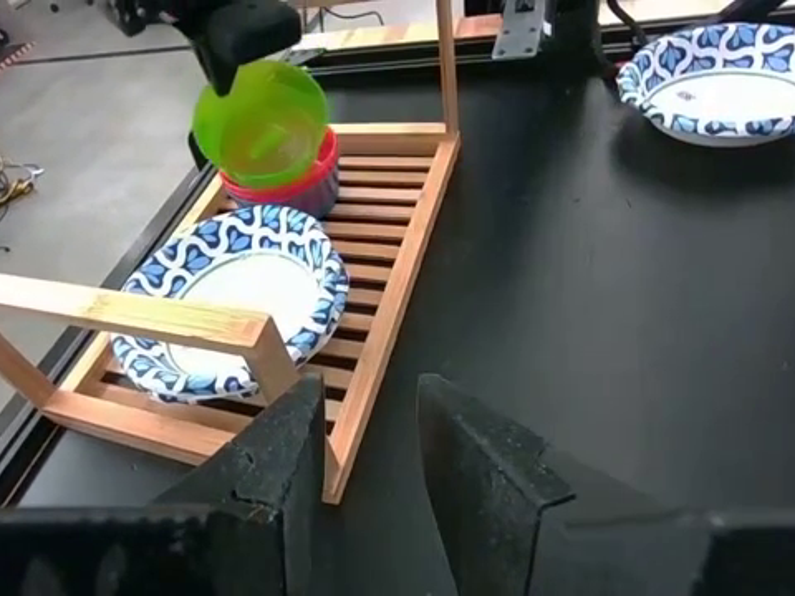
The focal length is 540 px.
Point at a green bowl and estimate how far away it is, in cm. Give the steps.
Pixel: (260, 124)
Edge pixels: (208, 158), (323, 92)
Size in pixels = √((323 - 208)² + (158 - 92)²) = 133 px
Real size ≈ 11.6 cm
Depth = focal length · real size / size in pixels = 540 · 11.6 / 133 = 47.1 cm
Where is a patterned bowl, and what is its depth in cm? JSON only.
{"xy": [736, 83], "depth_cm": 51.3}
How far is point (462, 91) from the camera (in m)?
0.629
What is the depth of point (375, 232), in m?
0.494
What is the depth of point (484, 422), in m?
0.081
